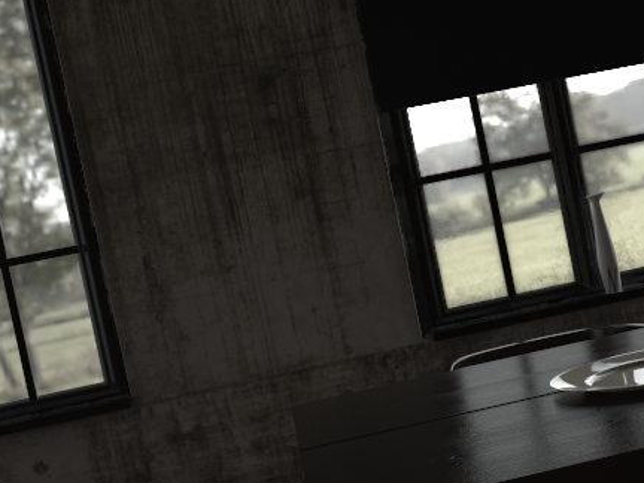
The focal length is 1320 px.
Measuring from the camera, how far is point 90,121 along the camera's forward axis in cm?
515

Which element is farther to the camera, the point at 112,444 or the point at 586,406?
the point at 112,444

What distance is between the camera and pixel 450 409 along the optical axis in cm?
330

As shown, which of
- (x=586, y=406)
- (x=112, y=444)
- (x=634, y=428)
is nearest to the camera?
(x=634, y=428)

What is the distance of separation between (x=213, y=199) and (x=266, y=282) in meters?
0.38

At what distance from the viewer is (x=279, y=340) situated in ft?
17.0

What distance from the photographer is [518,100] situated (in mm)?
5328

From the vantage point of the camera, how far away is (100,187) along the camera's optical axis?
516cm

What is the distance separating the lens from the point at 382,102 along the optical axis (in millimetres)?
5220

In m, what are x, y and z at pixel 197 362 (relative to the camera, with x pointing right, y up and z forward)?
(-0.47, -0.47, 5.18)

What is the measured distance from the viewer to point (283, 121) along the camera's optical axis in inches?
204

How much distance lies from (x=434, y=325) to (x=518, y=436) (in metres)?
2.51

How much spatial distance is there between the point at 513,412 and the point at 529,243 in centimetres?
234

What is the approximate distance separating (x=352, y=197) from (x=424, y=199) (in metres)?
0.31

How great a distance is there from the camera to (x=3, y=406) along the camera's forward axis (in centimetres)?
525

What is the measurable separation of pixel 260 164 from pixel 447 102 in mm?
800

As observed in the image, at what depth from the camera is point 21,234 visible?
5.25m

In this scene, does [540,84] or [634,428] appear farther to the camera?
[540,84]

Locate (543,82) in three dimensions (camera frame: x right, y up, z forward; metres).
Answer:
(0.89, 0.64, 5.25)

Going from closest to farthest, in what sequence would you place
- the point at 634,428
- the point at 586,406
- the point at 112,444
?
the point at 634,428 → the point at 586,406 → the point at 112,444

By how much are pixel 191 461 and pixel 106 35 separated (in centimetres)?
166

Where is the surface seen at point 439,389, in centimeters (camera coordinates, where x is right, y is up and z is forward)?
(33, -41, 366)

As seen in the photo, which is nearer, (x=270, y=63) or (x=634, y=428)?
(x=634, y=428)
